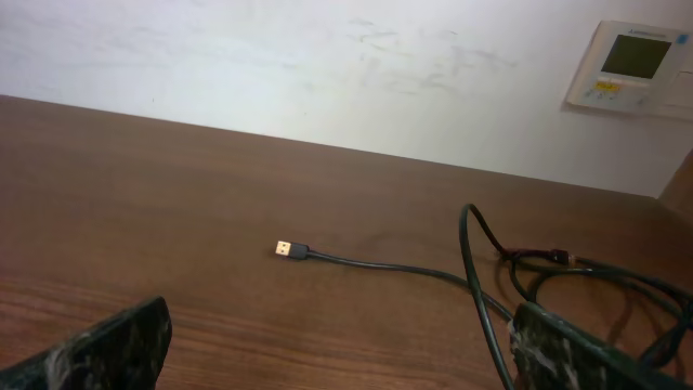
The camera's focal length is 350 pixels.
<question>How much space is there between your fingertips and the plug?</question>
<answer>0.256m</answer>
